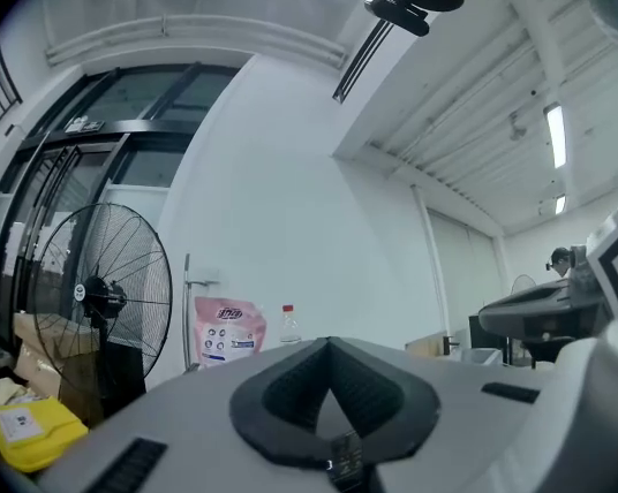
Q1. Note to self: check how much farther the point at 366,195 is from the camera than the point at 215,323. (Unit: m)
A1. 1.06

Q2. Does the point at 191,197 sit beyond the 2 m mark from the camera?
A2. No

Q3. Along the viewing direction, how far away is the point at 242,181, in m?
A3. 1.13

Q4. How much distance separates the camera from the point at 446,131, in m?
A4. 1.31

Q5. How much distance separates the camera from the point at 401,106, in m?
A5. 1.17

Q6. Distance of the point at 454,265 from camera < 1 m?
A6. No

Q7. If you measured straight from the point at 242,181 to the point at 191,197 with a ruler, what would you get, in m?
A7. 0.35

Q8. Distance of the point at 454,265 relative to the point at 215,323, in m?
A8. 2.96

